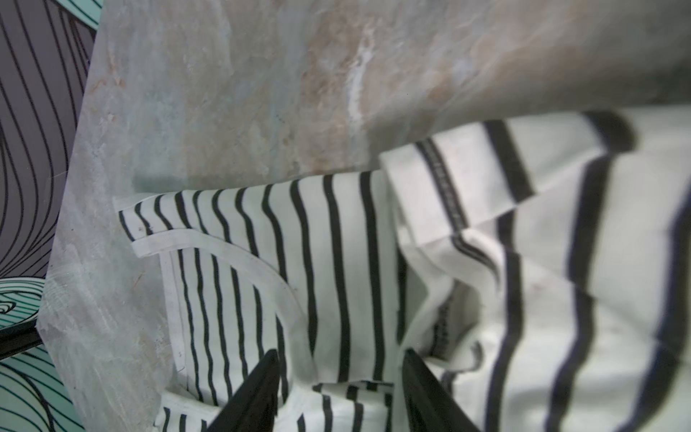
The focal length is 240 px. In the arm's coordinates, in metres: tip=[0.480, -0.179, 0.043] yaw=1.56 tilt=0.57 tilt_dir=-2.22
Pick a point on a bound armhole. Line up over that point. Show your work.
Bound armhole: pixel (239, 257)
Going straight down, the gripper lands at: (366, 321)
Error right in the image ≈ -0.081 m
Error up in the image ≈ 0.020 m
Image right, in the arm's axes = (cos(yaw), sin(yaw)) = (cos(1.56), sin(1.56)) = (0.011, 1.000)
Image up, in the arm's axes = (-sin(yaw), cos(yaw)) = (-1.000, 0.011)
Move = error right · image right + error up · image up = -0.081 · (0.011, 1.000) + 0.020 · (-1.000, 0.011) = (-0.021, -0.081) m
New position = tip + move = (0.480, -0.179) + (-0.021, -0.081) = (0.459, -0.260) m
Length of the move = √((-0.021)² + (-0.081)²) = 0.084 m
Lined up to begin with (within 0.02 m)? 0.084 ≥ 0.02, so no
